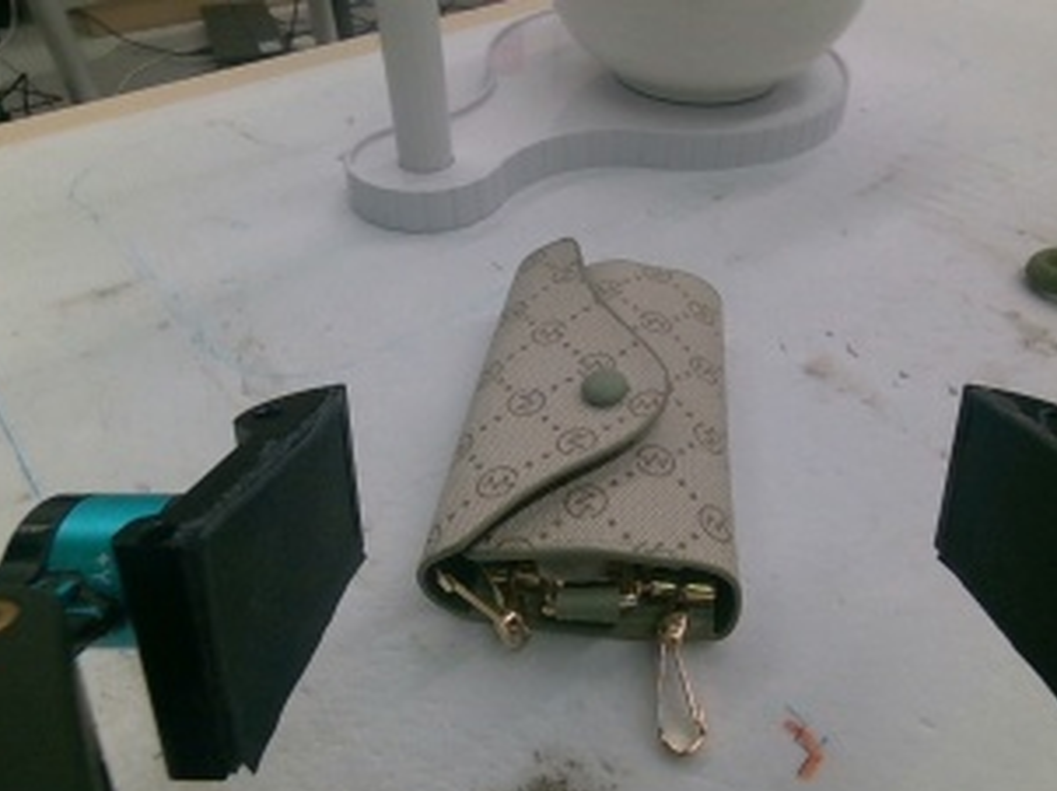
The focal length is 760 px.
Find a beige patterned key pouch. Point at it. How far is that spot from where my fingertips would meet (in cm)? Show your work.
Where the fingertips would meet: at (646, 470), depth: about 11.4 cm
Beige patterned key pouch: at (582, 540), depth: about 14.7 cm
Ahead = object depth - fingertip depth = 14.7 - 11.4 = 3.3 cm
Right of the fingertips: about -0.9 cm
Down from the fingertips: about 1.6 cm
Distance = sqrt(ahead^2 + right^2 + down^2) = sqrt(3.3^2 + (-0.9)^2 + 1.6^2) = 3.8 cm
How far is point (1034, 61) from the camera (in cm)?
41.9
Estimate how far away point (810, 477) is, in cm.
19.4
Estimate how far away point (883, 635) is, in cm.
16.3
